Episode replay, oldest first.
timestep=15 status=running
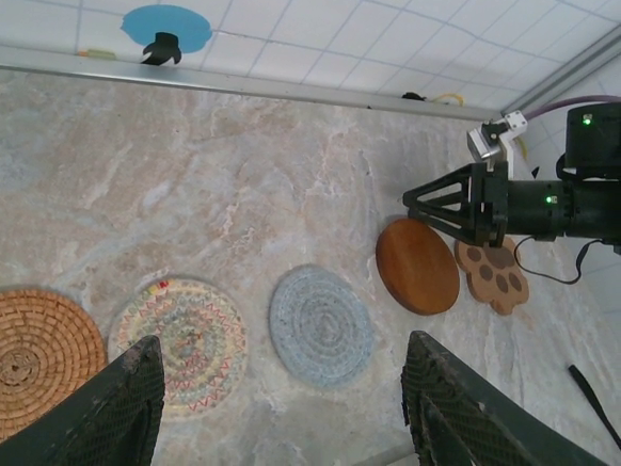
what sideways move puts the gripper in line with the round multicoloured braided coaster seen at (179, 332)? left: 78 millimeters
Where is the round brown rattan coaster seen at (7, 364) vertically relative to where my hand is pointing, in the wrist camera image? down: 137 millimeters
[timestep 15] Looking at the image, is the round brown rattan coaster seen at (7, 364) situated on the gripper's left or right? left
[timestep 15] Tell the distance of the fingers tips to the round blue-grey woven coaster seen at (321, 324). around 293 millimeters
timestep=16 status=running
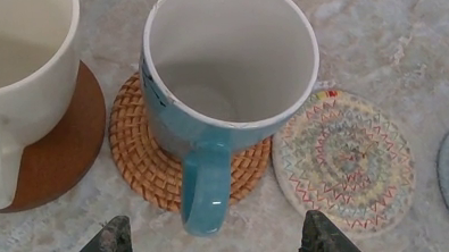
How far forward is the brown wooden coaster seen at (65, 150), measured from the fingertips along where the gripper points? around 144 millimeters
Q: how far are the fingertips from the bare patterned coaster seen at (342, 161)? around 230 millimeters
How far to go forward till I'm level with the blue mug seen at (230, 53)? around 172 millimeters
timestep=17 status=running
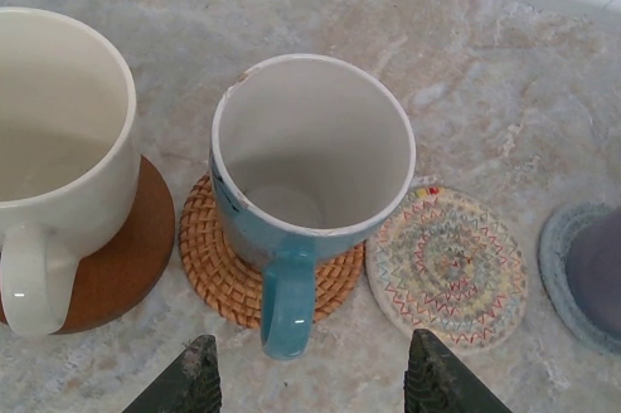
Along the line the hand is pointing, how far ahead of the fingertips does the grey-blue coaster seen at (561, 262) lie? around 198 millimeters
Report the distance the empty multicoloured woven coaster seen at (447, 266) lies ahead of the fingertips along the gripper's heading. around 176 millimeters
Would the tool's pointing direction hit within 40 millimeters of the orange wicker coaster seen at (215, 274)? no
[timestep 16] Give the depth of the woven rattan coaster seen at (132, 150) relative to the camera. around 276 millimeters
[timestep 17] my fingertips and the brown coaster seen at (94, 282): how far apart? around 185 millimeters
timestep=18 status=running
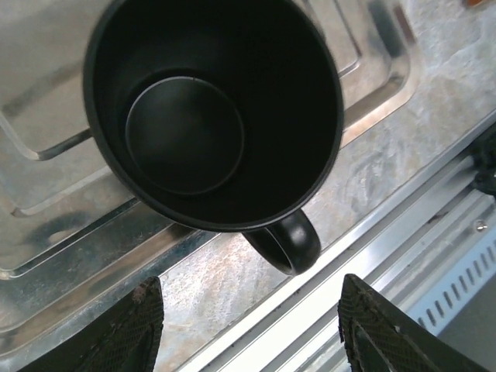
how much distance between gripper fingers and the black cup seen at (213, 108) around 112 millimeters
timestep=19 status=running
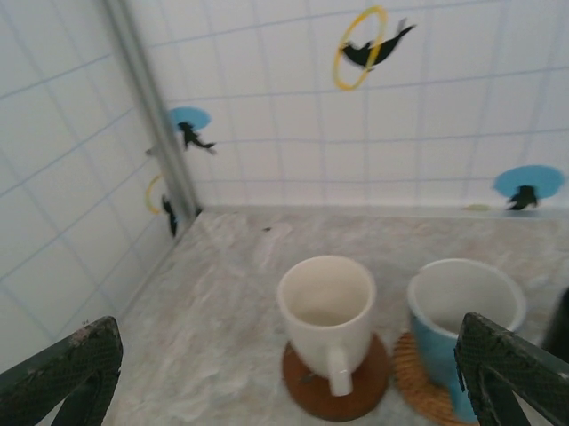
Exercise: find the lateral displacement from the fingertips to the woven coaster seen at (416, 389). right: 122 millimeters
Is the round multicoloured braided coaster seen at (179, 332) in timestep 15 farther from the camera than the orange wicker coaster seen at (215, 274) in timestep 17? yes
